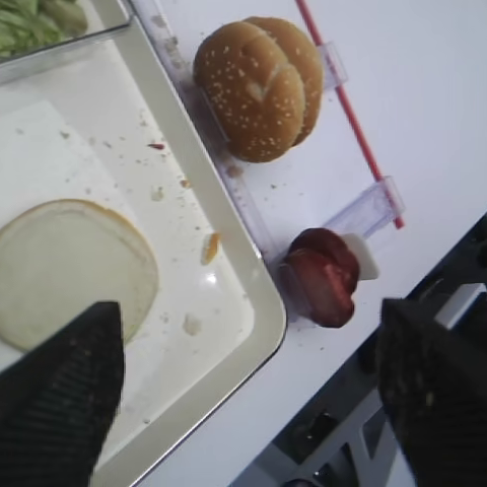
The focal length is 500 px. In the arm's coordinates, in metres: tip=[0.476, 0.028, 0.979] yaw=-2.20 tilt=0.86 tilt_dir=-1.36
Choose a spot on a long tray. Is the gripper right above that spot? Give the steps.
Long tray: at (264, 300)
Spot straight below the gripper: (33, 335)
Error right in the picture: about 0.149 m
Error up in the picture: about 0.022 m
Picture right, in the arm's axes = (cos(yaw), sin(yaw)) = (cos(-2.20), sin(-2.20)) = (-0.589, -0.808)
Picture up, in the arm's axes = (-sin(yaw), cos(yaw)) = (0.808, -0.589)
Move = error right * picture right + error up * picture up = 0.149 * (-0.589, -0.808) + 0.022 * (0.808, -0.589) = (-0.070, -0.133) m
Goal = tip + move = (0.476, 0.028) + (-0.070, -0.133) = (0.406, -0.105) m
Length of the move = sqrt((-0.070)^2 + (-0.133)^2) = 0.150 m
Lined up (within 0.02 m)? 0.150 >= 0.02, so no
